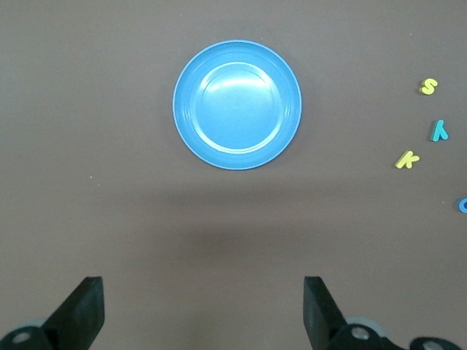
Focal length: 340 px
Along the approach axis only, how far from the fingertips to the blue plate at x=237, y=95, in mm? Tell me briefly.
Roughly 384 mm ahead of the tips.
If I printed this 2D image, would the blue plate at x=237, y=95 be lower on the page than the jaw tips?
No.
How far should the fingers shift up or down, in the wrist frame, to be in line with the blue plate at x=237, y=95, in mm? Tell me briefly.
Estimate: 124 mm up.
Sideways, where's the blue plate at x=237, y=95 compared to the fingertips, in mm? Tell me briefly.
Should be 28 mm right.
